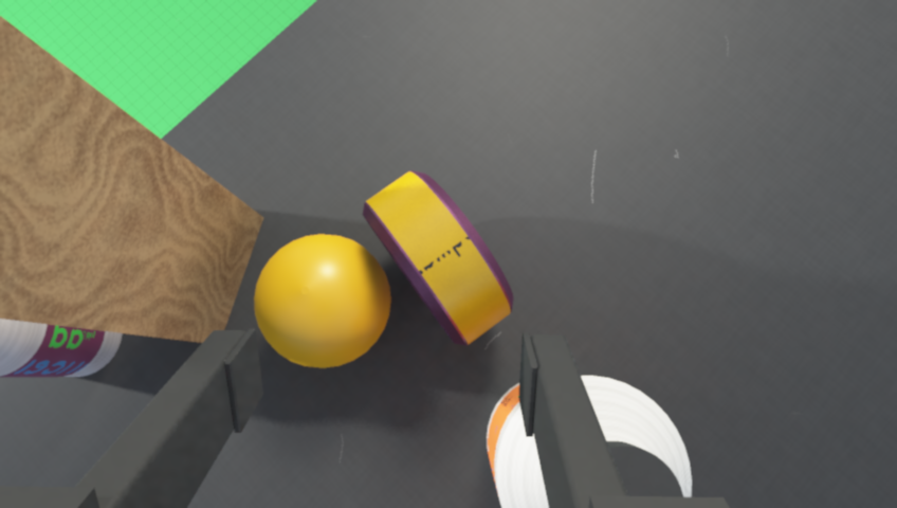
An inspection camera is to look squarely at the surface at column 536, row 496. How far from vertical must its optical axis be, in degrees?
54
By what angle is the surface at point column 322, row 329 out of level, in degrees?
35
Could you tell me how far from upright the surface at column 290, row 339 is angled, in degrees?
47
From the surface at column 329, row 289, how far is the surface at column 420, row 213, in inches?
2.2
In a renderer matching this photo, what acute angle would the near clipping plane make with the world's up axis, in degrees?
77
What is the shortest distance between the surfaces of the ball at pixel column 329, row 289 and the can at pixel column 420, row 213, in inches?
0.3
